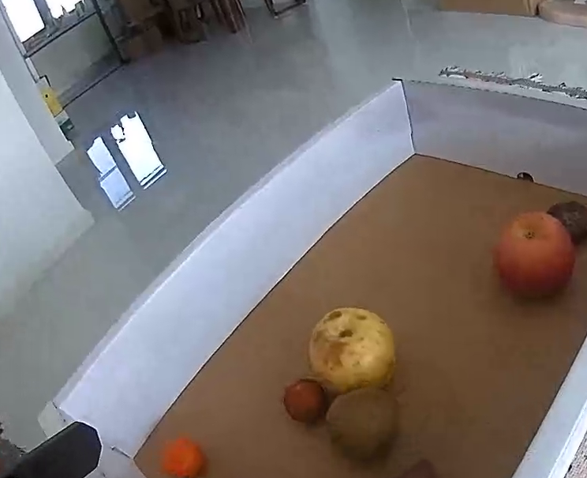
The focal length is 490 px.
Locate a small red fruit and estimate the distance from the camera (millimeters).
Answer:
(305, 400), 332 millimeters

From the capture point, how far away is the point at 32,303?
6.061 ft

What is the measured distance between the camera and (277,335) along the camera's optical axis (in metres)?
0.417

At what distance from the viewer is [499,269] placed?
35.6 cm

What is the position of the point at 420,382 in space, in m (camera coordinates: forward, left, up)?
(0.330, -0.090, -0.103)

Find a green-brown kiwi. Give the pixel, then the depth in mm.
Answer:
[362,422], 288 mm

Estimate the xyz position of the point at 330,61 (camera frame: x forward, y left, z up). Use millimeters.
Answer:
(2548, -154, 975)

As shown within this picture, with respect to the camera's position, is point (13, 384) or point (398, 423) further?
point (13, 384)

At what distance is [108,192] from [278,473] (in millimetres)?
2233

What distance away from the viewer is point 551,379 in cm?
29.2

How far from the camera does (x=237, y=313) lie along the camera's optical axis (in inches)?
16.96

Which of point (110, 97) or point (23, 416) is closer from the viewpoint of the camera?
point (23, 416)

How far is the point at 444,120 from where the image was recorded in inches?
19.67

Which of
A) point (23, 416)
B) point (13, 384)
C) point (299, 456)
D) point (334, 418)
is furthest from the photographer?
point (13, 384)

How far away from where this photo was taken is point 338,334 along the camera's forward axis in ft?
1.044

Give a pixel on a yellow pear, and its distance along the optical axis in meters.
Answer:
(353, 348), 0.309 meters

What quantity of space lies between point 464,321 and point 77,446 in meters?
0.300

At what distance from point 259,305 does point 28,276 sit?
1.783m

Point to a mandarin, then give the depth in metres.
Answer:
(183, 457), 0.332 metres

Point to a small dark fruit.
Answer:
(571,222)

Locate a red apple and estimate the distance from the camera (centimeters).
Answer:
(534, 254), 33.0 centimeters

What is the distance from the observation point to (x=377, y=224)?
479 mm

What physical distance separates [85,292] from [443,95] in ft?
5.232
